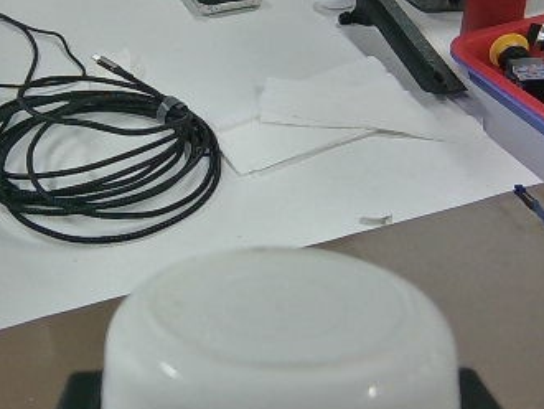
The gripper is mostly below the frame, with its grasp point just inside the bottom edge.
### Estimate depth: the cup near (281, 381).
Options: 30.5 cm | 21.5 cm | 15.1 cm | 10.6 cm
10.6 cm

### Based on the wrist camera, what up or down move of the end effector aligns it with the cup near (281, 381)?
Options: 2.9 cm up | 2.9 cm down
2.9 cm up

